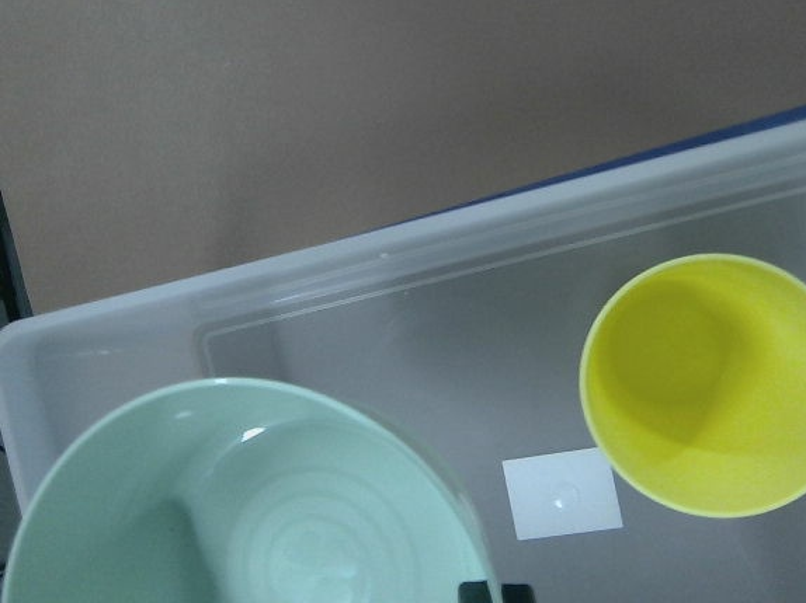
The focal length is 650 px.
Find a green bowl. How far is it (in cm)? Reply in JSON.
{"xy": [238, 492], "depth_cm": 21.3}
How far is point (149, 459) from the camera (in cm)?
19.4
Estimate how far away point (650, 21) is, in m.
0.266
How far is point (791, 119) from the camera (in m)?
0.259
